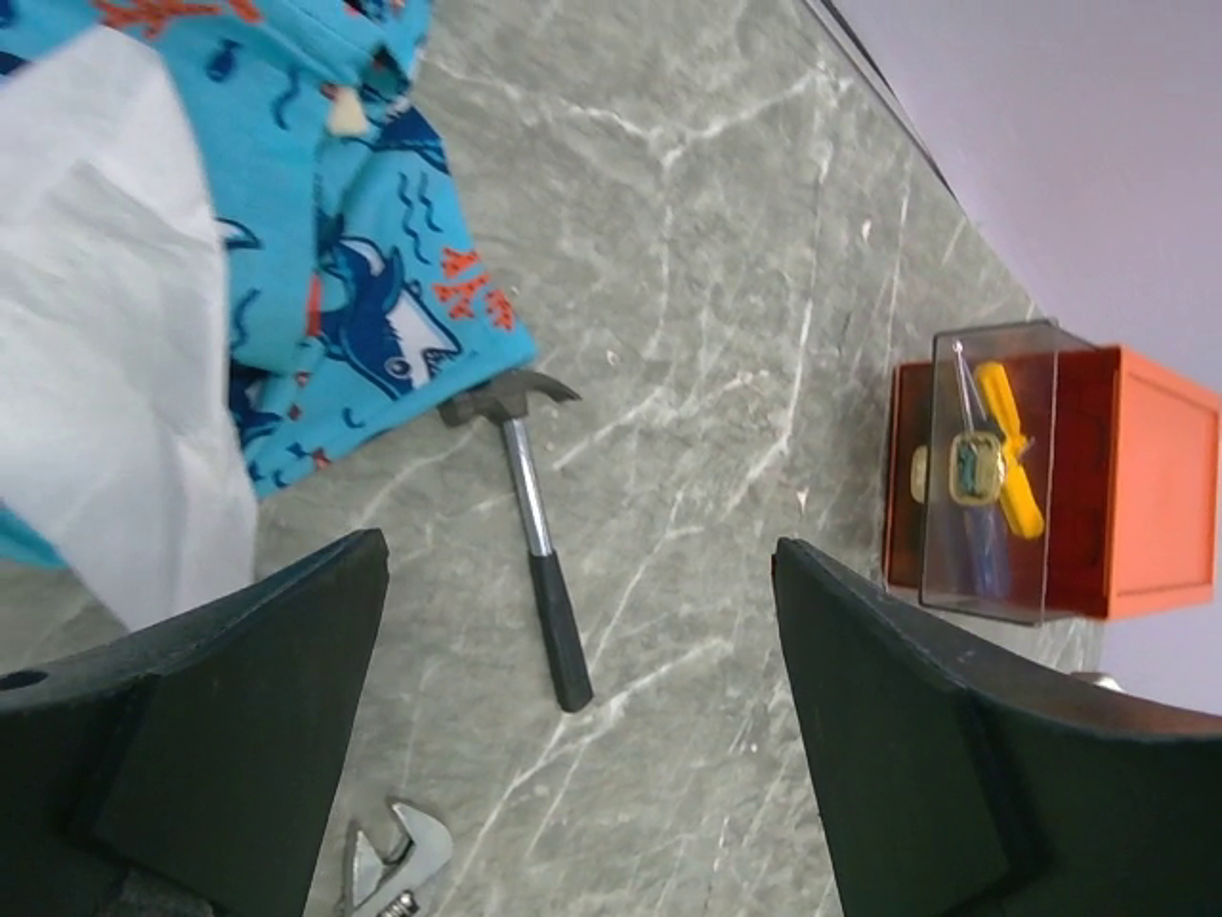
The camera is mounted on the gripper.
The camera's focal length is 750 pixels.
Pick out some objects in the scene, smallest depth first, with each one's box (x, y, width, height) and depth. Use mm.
1. white cloth: [0, 29, 256, 600], 206 mm
2. blue shark print cloth: [0, 0, 535, 497], 291 mm
3. silver adjustable wrench: [340, 800, 113, 117], 303 mm
4. hammer with black handle: [439, 371, 155, 342], 326 mm
5. yellow handled tool: [974, 361, 70, 180], 389 mm
6. orange box: [884, 346, 338, 273], 446 mm

